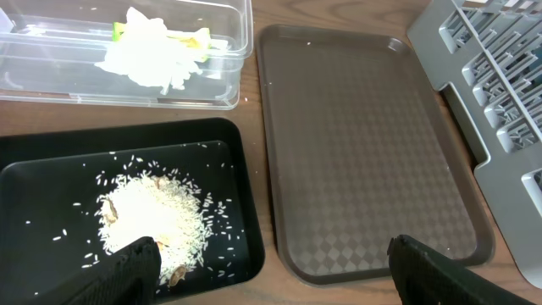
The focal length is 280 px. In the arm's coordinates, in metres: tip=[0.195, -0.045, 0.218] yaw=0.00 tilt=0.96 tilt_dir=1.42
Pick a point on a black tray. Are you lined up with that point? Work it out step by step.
Black tray: pixel (47, 181)
Where the gripper would land, going straight down: (226, 282)
Gap right in the image ≈ -0.202 m
Gap up in the image ≈ 0.095 m
Image right, in the arm's axes = (cos(yaw), sin(yaw)) = (cos(0.00), sin(0.00)) = (1.000, 0.000)
Image up, in the arm's axes = (-sin(yaw), cos(yaw)) = (0.000, 1.000)
Move = gap right · image right + gap up · image up = -0.202 · (1.000, 0.000) + 0.095 · (0.000, 1.000) = (-0.202, 0.095) m
Goal = tip + move = (0.195, -0.045) + (-0.202, 0.095) = (-0.007, 0.050) m
Distance to move = √((-0.202)² + 0.095²) = 0.223 m
Lined up (within 0.02 m)? 0.223 ≥ 0.02, so no
